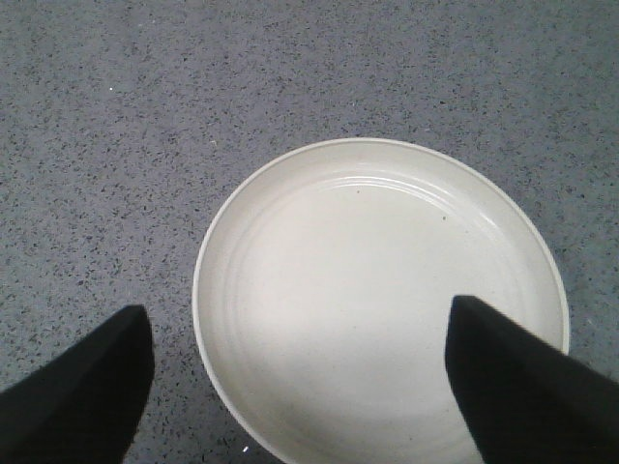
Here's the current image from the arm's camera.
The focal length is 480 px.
| the surface at (482, 96) distance from lens | 36.8 centimeters |
| the surface at (173, 275) to the surface at (59, 49) dist | 23.6 centimeters |
| 3D dist the surface at (144, 108) to the surface at (253, 354) | 20.8 centimeters |
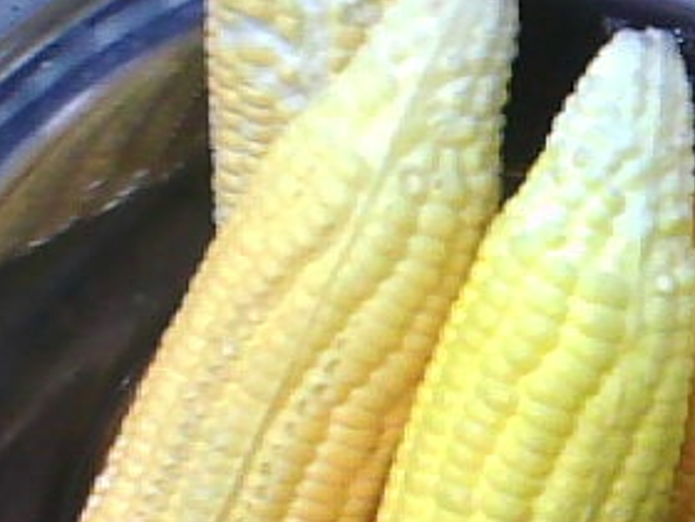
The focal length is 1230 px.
| the surface at (403, 257) distance from lens | 20.0 centimeters |
| the surface at (452, 393) to the surface at (40, 212) dist | 10.6 centimeters |
| 3D dist the surface at (172, 334) to the surface at (403, 257) | 4.8 centimeters |
